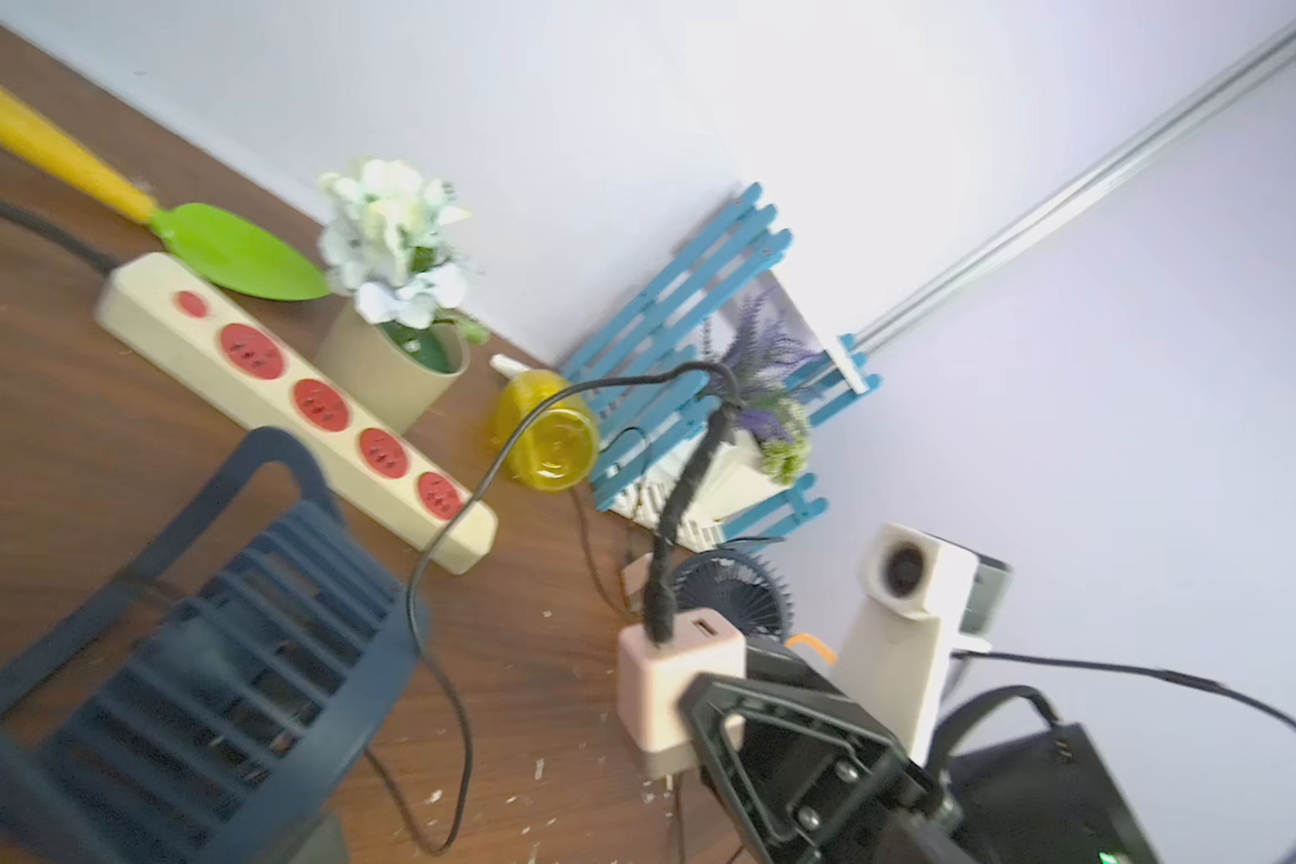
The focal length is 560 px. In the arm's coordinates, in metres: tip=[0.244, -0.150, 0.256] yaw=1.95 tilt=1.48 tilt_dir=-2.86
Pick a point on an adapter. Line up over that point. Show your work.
Adapter: pixel (673, 693)
Spot straight below the gripper: below the image
Gap right in the image: about 0.067 m
Gap up in the image: about 0.076 m
Image right, in the arm's axes = (cos(yaw), sin(yaw)) = (cos(1.95), sin(1.95)) = (-0.370, 0.929)
Image up, in the arm's axes = (-sin(yaw), cos(yaw)) = (-0.929, -0.370)
Move = gap right * image right + gap up * image up = 0.067 * (-0.370, 0.929) + 0.076 * (-0.929, -0.370) = (-0.095, 0.034) m
Goal = tip + move = (0.244, -0.150) + (-0.095, 0.034) = (0.149, -0.116) m
Distance to move = sqrt((-0.095)^2 + 0.034^2) = 0.101 m
Lined up before moving (within 0.02 m)? 0.101 >= 0.02, so no
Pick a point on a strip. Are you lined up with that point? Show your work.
Strip: pixel (299, 401)
Spot straight below the gripper: below the image
Gap right in the image: about -0.095 m
Gap up in the image: about 0.278 m
Image right, in the arm's axes = (cos(yaw), sin(yaw)) = (cos(1.95), sin(1.95)) = (-0.370, 0.929)
Image up, in the arm's axes = (-sin(yaw), cos(yaw)) = (-0.929, -0.370)
Move = gap right * image right + gap up * image up = -0.095 * (-0.370, 0.929) + 0.278 * (-0.929, -0.370) = (-0.223, -0.191) m
Goal = tip + move = (0.244, -0.150) + (-0.223, -0.191) = (0.021, -0.341) m
Distance to move = sqrt((-0.223)^2 + (-0.191)^2) = 0.294 m
Lined up (within 0.02 m)? 0.294 >= 0.02, so no
